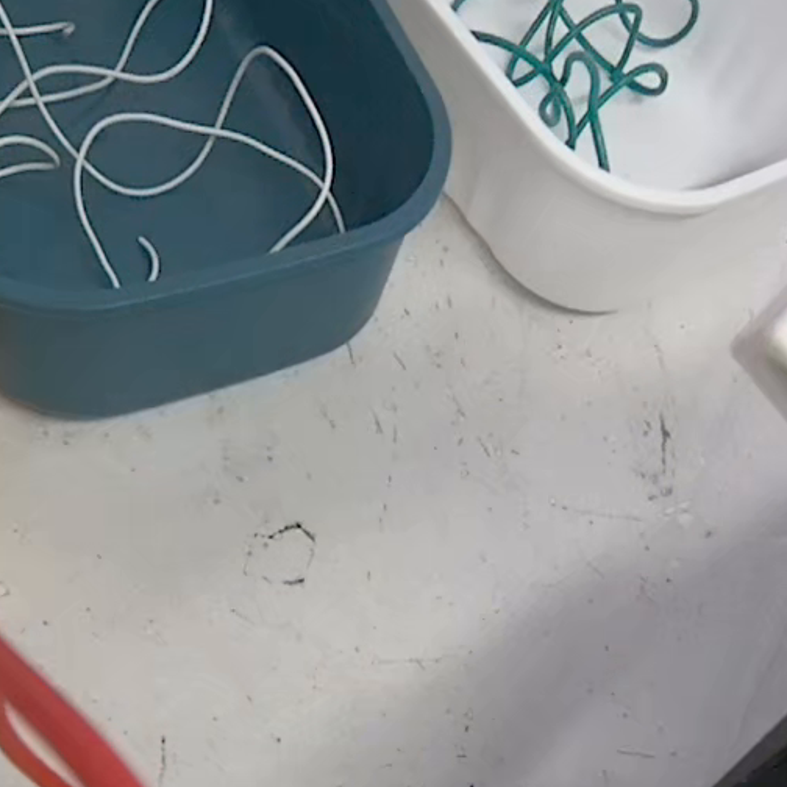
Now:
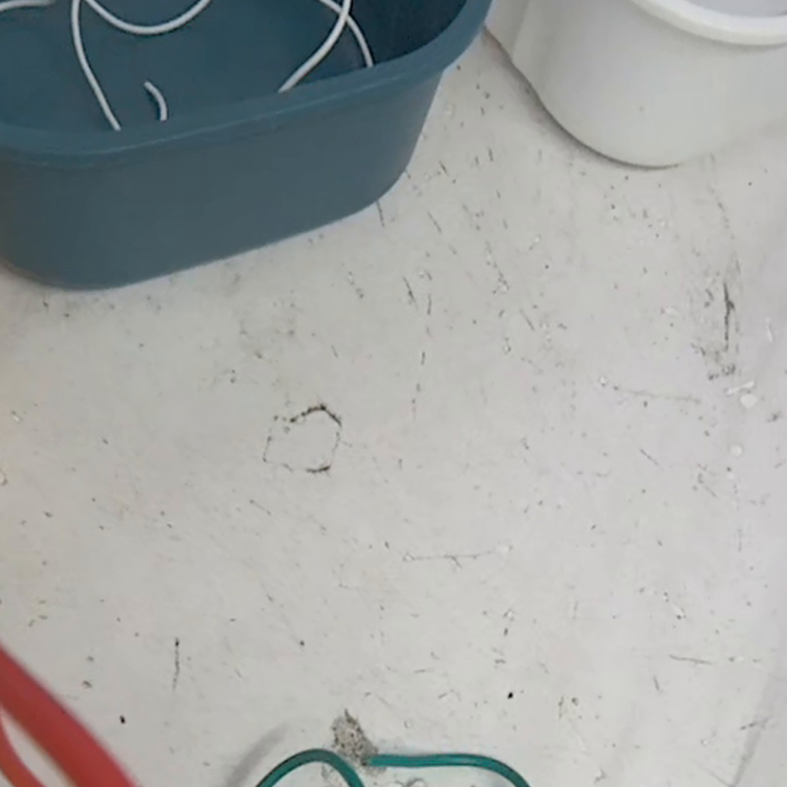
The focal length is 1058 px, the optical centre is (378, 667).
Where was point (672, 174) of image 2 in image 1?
[612, 318]
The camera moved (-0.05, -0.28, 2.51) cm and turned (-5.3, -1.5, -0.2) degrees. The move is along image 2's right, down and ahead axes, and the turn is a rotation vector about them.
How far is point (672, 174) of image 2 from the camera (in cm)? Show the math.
Match in image 1: (612, 318)
Lens distortion: small, but non-square pixels can throw off triangulation
Depth by eye: about 35.3 cm
